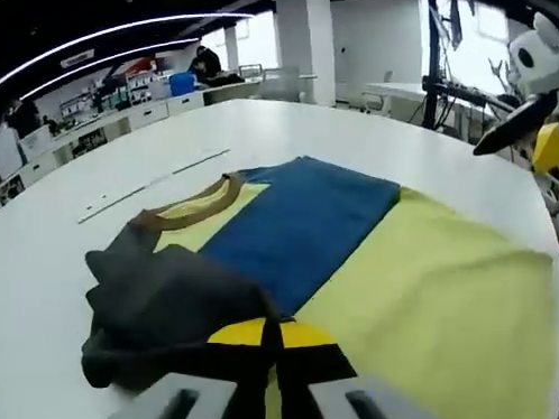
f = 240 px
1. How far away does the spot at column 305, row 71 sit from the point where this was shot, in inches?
Roughly 144.1 in from the viewpoint.
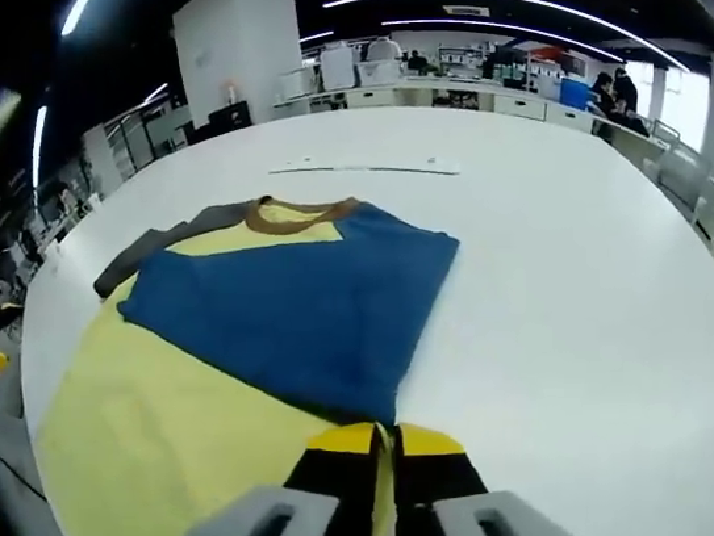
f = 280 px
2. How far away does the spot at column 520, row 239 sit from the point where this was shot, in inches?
Roughly 8.2 in from the viewpoint.
